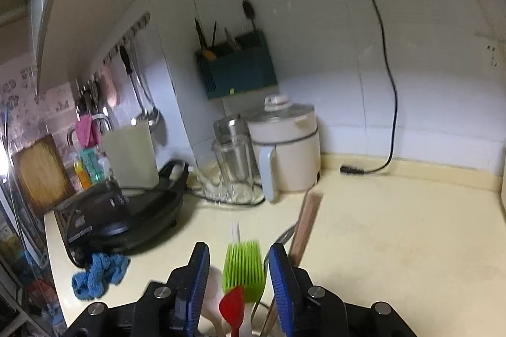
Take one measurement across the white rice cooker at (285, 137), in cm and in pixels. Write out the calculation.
Real span ≈ 22.9 cm
Edge pixels: (275, 95), (298, 191)
Span in the image = √((298 - 275)² + (191 - 95)²) = 99 px
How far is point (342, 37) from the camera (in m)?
0.394
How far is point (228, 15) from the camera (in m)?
0.521
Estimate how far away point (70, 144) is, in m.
0.768
